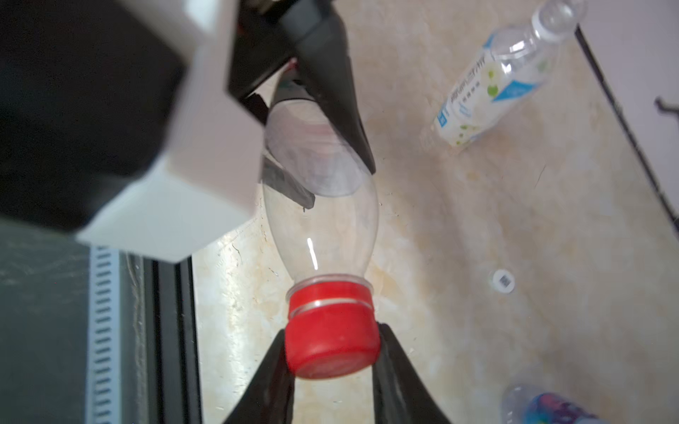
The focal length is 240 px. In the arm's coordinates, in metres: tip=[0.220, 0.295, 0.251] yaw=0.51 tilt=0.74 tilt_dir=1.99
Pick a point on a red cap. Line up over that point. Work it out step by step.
Red cap: pixel (331, 330)
Spot straight below the gripper: (332, 339)
Gap right in the image ≈ -0.002 m
Gap up in the image ≈ 0.008 m
Image right, in the arm's axes = (cos(yaw), sin(yaw)) = (cos(0.51), sin(0.51)) = (0.873, 0.488)
Image up, in the arm's axes = (-sin(yaw), cos(yaw)) = (-0.488, 0.873)
Move = gap right × image right + gap up × image up = -0.002 × (0.873, 0.488) + 0.008 × (-0.488, 0.873) = (-0.006, 0.006) m
Goal = tip + move = (0.220, 0.295) + (-0.006, 0.006) = (0.214, 0.301) m
Length of the move = √((-0.006)² + 0.006²) = 0.008 m
Lined up before moving (within 0.02 m)? 0.008 < 0.02, so yes
